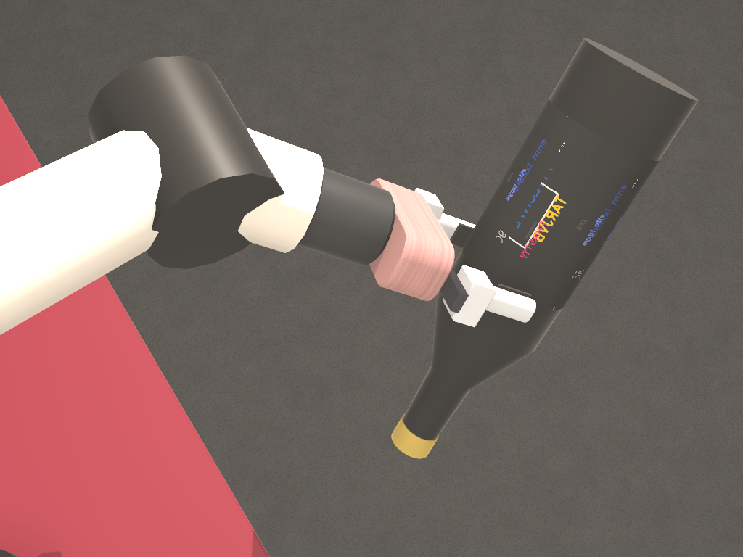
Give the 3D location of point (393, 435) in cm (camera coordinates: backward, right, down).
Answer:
(-62.4, 1.6, 11.3)

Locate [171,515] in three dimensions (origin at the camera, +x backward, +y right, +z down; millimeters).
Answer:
(-681, -157, 186)

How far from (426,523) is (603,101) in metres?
1.232

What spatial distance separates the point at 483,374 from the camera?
57.6 cm

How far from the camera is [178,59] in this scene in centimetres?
47.0

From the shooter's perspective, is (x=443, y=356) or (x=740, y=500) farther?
(x=740, y=500)

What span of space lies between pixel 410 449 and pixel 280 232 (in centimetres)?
21.1

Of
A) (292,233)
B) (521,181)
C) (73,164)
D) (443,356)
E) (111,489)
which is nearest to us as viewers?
(73,164)

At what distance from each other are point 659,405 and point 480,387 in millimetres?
348

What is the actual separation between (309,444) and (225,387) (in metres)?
0.202

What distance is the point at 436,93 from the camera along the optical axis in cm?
201.3

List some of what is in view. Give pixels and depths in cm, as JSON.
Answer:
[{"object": "bottle", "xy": [549, 221], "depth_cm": 51.5}]

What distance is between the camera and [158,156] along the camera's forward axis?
43.9cm

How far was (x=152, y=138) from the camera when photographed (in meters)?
0.443

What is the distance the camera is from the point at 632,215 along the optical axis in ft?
6.152

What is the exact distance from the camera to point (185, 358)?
5.663 ft

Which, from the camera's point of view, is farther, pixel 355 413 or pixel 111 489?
pixel 355 413

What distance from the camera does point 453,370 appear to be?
578mm
